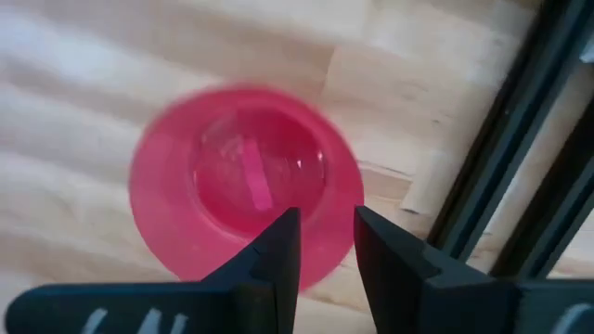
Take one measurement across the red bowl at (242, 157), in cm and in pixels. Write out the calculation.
Actual size ≈ 15.2 cm
Opposite edges: (131, 176), (362, 194)
Size in the image = √((362 − 131)² + (194 − 176)²) = 232 px
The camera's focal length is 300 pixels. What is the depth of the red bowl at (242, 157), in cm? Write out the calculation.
Distance = focal length × actual size / size in the image = 300 × 15.2 / 232 = 19.7 cm
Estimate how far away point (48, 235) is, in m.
0.207
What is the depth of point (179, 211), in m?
0.199
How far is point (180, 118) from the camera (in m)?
0.183
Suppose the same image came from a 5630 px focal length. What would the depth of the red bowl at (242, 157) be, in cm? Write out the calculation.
Distance = focal length × actual size / size in the image = 5630 × 15.2 / 232 = 368.9 cm
